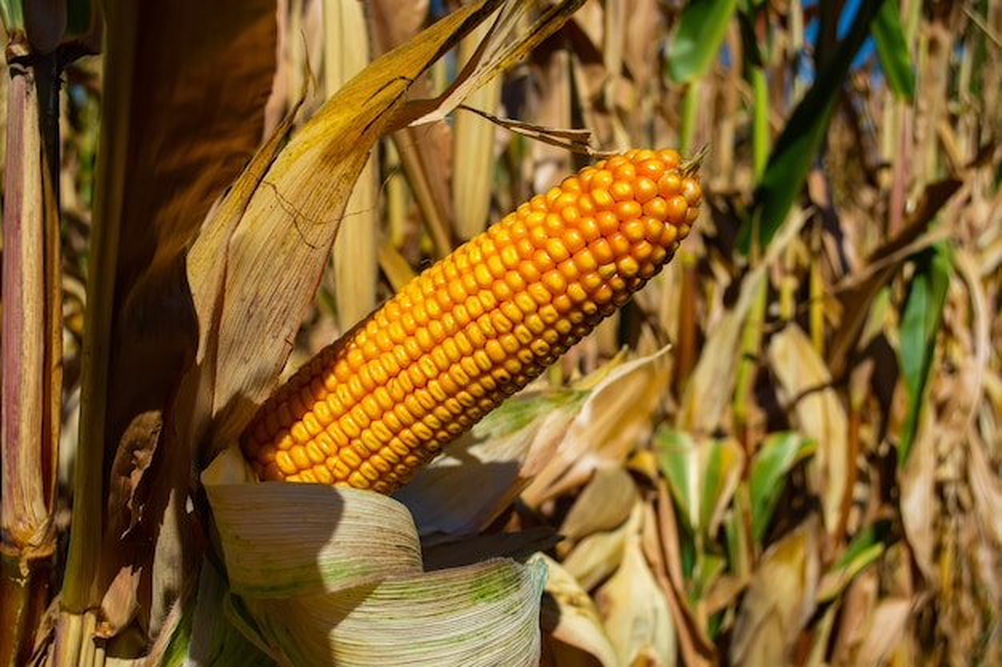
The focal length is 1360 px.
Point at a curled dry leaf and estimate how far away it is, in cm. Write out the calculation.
Position in the image: (815, 416)
Edges: (788, 327), (841, 523)
Size in the image = √((841 - 788)² + (523 - 327)²) = 203 px
True size ≈ 16.5 cm
Distance = focal length × true size / size in the image = 1360 × 16.5 / 203 = 110.5 cm
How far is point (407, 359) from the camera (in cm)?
67.6
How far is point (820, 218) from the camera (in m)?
1.149
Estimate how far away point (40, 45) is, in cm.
63.0
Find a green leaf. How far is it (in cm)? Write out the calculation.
Position in the image: (921, 335)
Edges: (901, 461), (933, 247)
Size in the image = √((933 - 901)² + (461 - 247)²) = 216 px
True size ≈ 17.4 cm
Distance = focal length × true size / size in the image = 1360 × 17.4 / 216 = 109.6 cm
